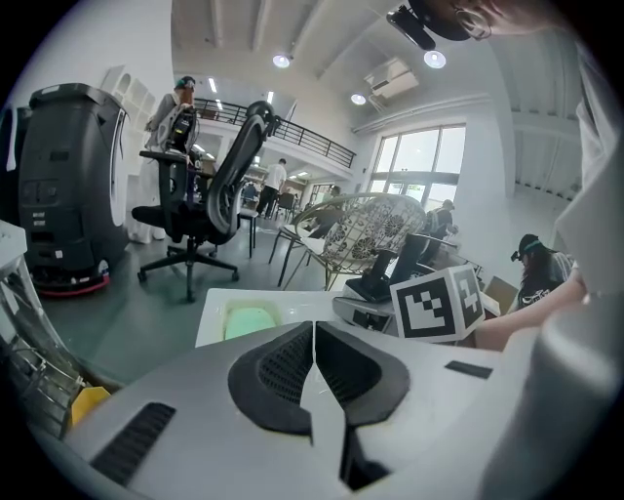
(1) For this photo, is point column 360, row 168 or point column 247, row 214 closer to the camera?
Solution: point column 247, row 214
(2) So which is further, point column 272, row 232 or point column 338, row 262?
Solution: point column 272, row 232
(3) I'd like the distance from the camera to point column 235, row 260.
Solution: 1.26 m
